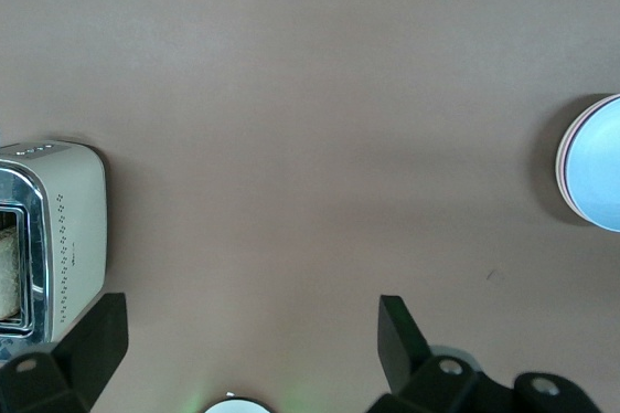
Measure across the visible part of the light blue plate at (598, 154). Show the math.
Actual size ≈ 16.3 cm
Edge pixels: (596, 110), (596, 224)
Size in the image = 224 - 110 = 114 px
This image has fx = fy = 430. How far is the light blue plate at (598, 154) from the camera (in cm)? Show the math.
Distance from the camera = focal length * actual size / size in the image = 430 * 16.3 / 114 = 61.5 cm
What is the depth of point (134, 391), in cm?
70.9
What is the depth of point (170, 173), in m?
0.646
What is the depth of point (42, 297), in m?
0.496
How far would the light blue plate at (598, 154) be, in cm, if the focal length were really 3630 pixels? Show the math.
Distance from the camera = focal length * actual size / size in the image = 3630 * 16.3 / 114 = 519.0 cm
